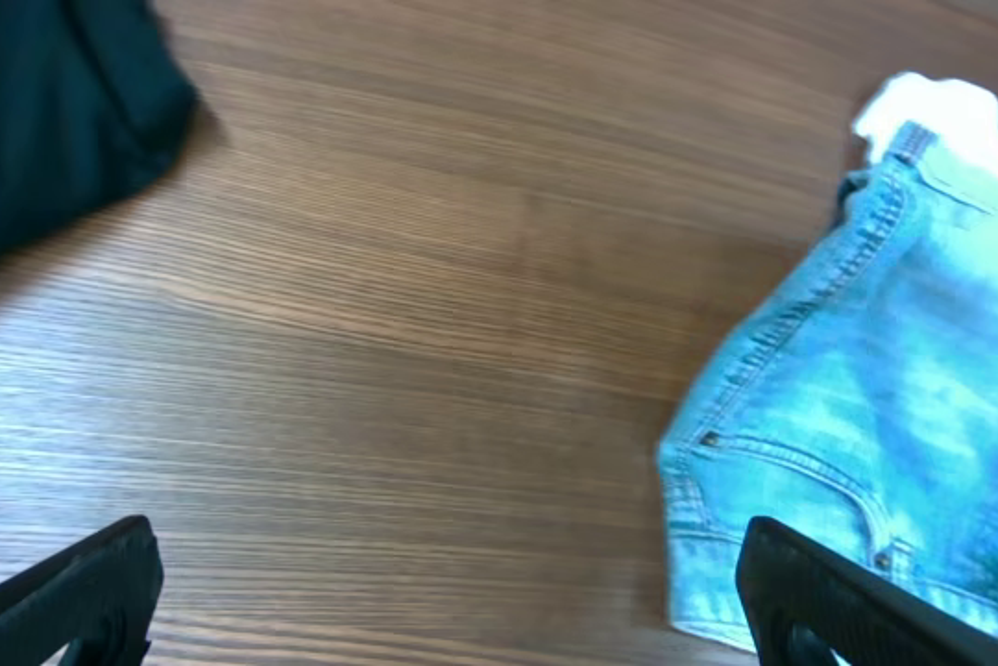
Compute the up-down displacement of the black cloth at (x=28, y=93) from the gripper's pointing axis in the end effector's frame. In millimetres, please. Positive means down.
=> -55
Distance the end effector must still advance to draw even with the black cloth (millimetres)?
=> 176
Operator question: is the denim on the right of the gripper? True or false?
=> True.
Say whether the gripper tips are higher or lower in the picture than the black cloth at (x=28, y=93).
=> Lower.
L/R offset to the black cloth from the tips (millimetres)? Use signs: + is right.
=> -164
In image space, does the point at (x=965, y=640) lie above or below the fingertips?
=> Below.
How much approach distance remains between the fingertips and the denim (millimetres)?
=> 182
